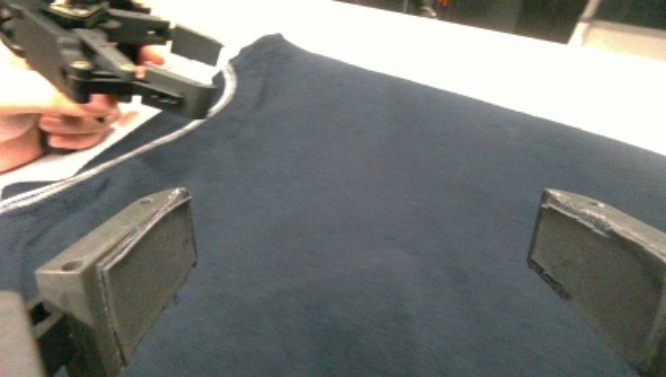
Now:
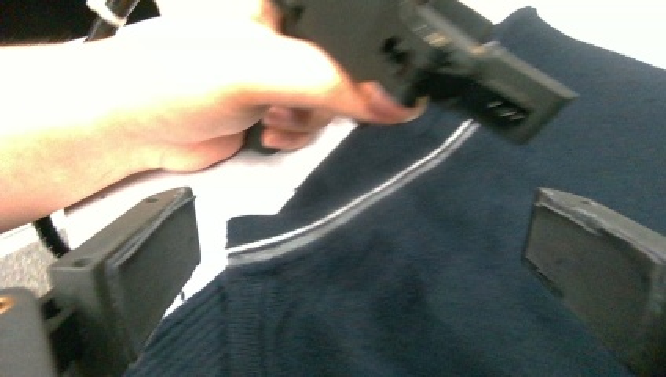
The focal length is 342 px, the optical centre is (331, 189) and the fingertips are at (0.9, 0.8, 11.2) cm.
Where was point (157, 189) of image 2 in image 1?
out of view
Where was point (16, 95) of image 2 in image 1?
out of view
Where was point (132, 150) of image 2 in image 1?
out of view
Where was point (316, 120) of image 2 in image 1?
[88, 123]
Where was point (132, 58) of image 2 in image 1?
out of view
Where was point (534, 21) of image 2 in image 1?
[280, 42]
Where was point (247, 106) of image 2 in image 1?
[1, 116]
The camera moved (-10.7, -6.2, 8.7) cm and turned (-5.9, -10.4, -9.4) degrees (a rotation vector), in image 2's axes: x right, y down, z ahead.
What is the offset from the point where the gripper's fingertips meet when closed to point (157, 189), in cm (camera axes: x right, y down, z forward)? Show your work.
Same point in image 1: out of view, so can't triangulate
Depth ≈ 18.6 cm
Right of the camera = (x - centre x) · depth / focal length = (157 - 331) · 18.6 / 342 = -9.5 cm
Down from the camera = (y - centre y) · depth / focal length = (189 - 189) · 18.6 / 342 = 0.0 cm
From the fingertips = (right, down, depth) - fingertips = (-9.5, 0.0, 18.6) - (0.9, 0.8, 11.2) = (-10.4, -0.8, 7.4) cm
Between the fingers? no
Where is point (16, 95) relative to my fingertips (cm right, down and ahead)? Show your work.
Same point in image 1: out of view, so can't triangulate
Depth ≈ 13.3 cm
Right of the camera ≈ -12.4 cm
Down from the camera ≈ -3.7 cm
From the fingertips = (right, down, depth) - fingertips = (-12.4, -3.7, 13.3) - (0.9, 0.8, 11.2) = (-13.3, -4.5, 2.1) cm
Between the fingers? no
